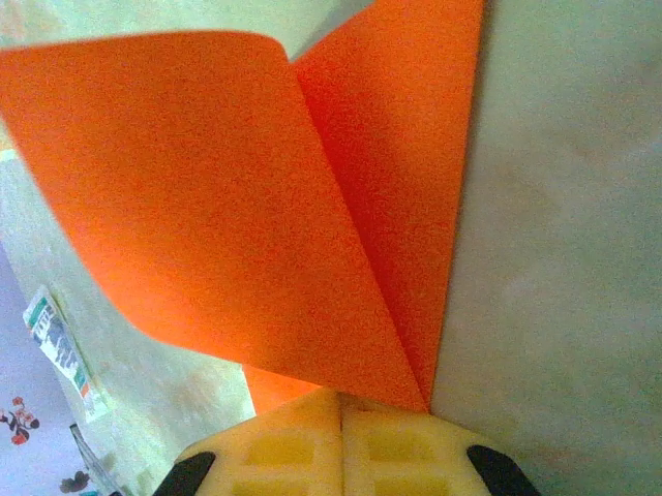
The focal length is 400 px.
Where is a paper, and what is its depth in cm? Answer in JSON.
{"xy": [265, 237], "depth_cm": 6.4}
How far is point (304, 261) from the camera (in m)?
0.067
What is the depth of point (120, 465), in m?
0.386
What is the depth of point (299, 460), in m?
0.072
